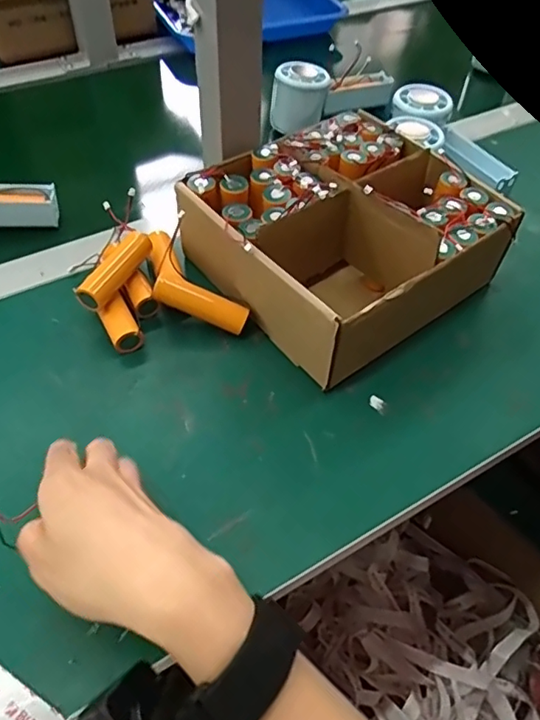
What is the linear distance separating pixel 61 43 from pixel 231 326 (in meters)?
0.507

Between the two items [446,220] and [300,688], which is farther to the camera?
[446,220]

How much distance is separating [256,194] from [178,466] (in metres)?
0.210

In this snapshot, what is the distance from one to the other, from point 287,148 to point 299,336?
15.5 centimetres

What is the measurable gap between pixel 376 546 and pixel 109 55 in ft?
2.399

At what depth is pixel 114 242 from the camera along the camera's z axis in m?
0.447

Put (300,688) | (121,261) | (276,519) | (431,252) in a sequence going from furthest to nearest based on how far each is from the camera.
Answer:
1. (121,261)
2. (431,252)
3. (276,519)
4. (300,688)

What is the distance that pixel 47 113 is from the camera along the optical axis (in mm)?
711

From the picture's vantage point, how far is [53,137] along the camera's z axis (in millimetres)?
745

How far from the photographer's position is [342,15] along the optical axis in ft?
2.435

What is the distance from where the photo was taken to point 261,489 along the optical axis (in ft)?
1.141

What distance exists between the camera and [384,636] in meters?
0.709

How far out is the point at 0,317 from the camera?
1.395 ft

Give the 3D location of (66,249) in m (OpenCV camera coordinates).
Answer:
(-0.174, -0.094, 0.472)

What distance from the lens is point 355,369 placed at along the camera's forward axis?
1.330 feet

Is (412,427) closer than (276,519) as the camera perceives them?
No

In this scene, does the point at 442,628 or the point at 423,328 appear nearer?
the point at 423,328

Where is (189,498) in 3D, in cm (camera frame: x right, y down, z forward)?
(-5.0, 8.5, 34.0)

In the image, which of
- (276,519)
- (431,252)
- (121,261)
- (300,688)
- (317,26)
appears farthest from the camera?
(317,26)

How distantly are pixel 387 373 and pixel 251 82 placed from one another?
0.247 m

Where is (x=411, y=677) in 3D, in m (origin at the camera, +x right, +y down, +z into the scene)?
(0.182, 0.410, 0.715)

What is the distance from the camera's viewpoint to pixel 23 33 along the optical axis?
2.142ft

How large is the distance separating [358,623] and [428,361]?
1.421 feet
